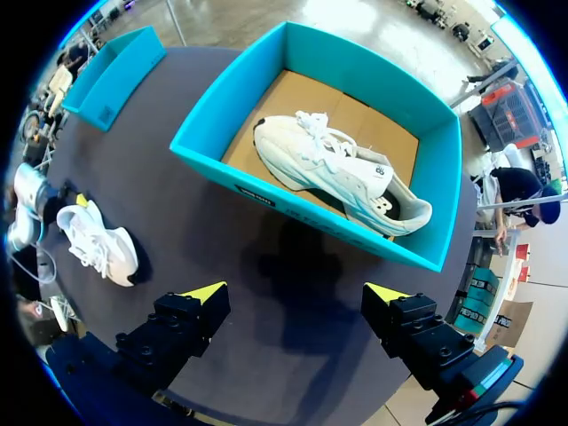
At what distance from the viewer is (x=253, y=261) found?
302 mm

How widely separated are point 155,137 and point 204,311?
0.398m

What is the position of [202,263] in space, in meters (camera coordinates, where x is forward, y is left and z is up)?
(0.291, 0.164, -0.078)

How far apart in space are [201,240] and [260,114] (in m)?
0.254

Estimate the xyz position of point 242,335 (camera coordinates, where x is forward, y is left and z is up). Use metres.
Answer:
(0.292, 0.101, -0.219)

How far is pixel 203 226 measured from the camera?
0.295 metres

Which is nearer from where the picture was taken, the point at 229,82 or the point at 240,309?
the point at 229,82

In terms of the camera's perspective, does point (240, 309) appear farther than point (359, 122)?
No

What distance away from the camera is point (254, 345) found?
0.293 metres

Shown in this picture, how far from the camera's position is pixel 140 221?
0.912 ft

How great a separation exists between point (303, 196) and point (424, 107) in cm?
30.4

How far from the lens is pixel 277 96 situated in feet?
1.032

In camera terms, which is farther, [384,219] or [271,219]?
[271,219]

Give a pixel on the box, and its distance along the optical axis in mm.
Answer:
(213, 168), 168 mm

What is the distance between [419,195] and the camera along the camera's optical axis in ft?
0.978

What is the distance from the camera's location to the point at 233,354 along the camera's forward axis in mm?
287

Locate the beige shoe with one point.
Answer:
(98,243)

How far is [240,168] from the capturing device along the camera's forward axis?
0.304m

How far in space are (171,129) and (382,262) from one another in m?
0.504
